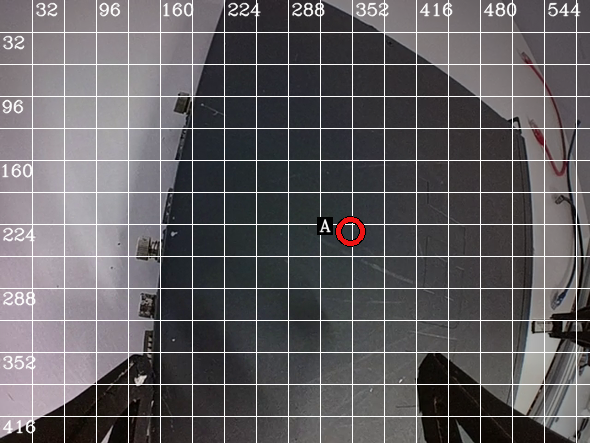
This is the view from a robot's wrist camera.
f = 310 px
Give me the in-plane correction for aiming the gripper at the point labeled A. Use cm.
Approximately 2.8 cm to the right and 2.3 cm up.
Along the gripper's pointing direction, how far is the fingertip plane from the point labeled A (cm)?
5.9 cm along the approach axis.
